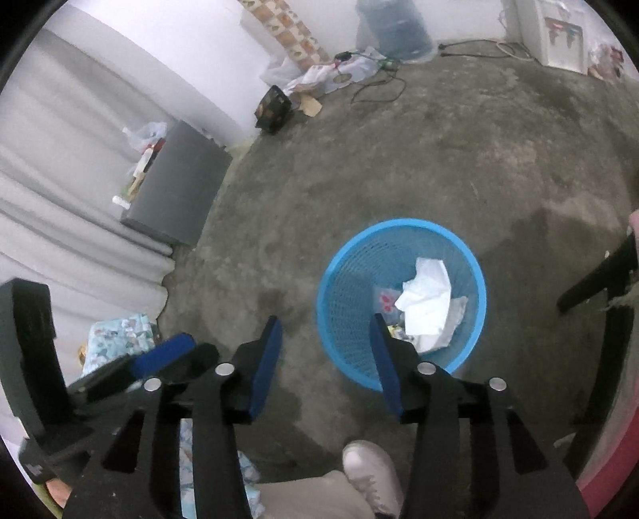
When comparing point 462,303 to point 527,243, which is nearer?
point 462,303

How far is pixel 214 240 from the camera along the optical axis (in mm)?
1048

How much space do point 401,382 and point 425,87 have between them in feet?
3.431

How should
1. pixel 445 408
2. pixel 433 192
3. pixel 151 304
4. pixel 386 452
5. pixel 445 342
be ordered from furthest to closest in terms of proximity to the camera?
pixel 151 304 → pixel 433 192 → pixel 386 452 → pixel 445 342 → pixel 445 408

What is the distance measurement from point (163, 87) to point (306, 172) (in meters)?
0.963

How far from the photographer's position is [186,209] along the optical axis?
105.4cm

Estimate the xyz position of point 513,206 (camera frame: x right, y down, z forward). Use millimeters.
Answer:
(466, -148, 473)

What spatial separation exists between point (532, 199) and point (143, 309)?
170.2 centimetres

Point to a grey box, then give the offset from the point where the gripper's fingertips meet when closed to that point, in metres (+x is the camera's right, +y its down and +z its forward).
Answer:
(180, 188), offset (-0.703, -0.410, 0.875)

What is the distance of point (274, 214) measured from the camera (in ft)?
2.889

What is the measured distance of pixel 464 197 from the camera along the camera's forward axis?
54.9 centimetres

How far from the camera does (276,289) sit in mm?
761

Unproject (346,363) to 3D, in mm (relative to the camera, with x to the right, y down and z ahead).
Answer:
(29, 140, 334)

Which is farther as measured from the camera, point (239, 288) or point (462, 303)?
point (239, 288)

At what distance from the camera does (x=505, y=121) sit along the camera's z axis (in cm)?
52.4

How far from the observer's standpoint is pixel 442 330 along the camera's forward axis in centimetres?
36.3

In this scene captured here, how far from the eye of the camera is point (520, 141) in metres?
0.489

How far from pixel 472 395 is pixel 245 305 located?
0.815 m
